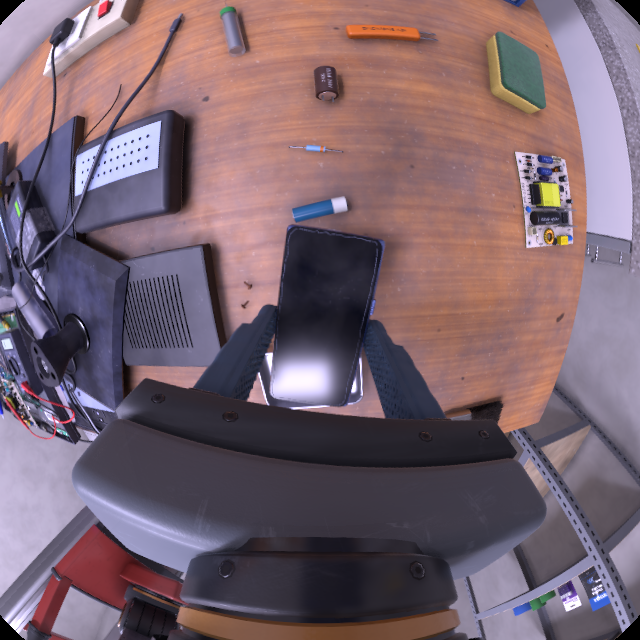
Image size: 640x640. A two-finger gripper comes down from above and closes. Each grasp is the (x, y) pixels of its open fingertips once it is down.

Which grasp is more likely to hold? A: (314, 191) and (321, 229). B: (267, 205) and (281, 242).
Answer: A

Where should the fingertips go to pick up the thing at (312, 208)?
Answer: [[315, 190], [325, 228]]

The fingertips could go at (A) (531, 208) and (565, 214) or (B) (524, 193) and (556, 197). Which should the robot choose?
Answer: B

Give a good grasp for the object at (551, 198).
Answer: [[516, 189], [558, 182]]

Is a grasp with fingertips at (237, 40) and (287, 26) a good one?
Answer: No

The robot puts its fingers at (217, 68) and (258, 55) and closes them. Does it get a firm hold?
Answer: No

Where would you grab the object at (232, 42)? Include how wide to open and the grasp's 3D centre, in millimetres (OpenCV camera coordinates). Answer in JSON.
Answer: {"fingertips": [[217, 37], [250, 26]], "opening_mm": 37, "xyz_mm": [-94, -313, 147]}

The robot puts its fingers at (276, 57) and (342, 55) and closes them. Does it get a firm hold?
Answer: No

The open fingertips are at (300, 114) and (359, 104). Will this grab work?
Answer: No

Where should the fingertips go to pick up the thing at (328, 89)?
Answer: [[302, 89], [348, 88]]

